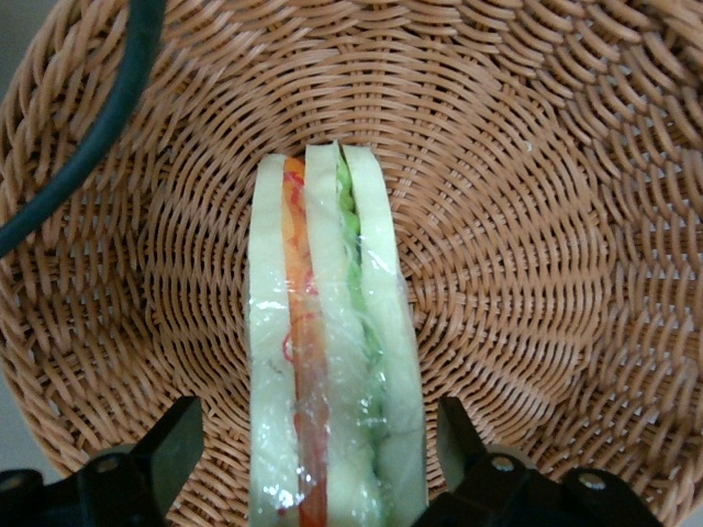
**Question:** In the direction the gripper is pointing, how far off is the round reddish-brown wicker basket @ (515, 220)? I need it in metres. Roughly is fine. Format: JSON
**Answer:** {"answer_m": 0.03}

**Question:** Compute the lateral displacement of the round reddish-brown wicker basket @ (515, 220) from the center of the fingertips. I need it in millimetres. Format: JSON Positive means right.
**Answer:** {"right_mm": 82}

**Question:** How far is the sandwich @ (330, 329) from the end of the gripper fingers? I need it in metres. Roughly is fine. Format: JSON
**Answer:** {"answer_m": 0.05}

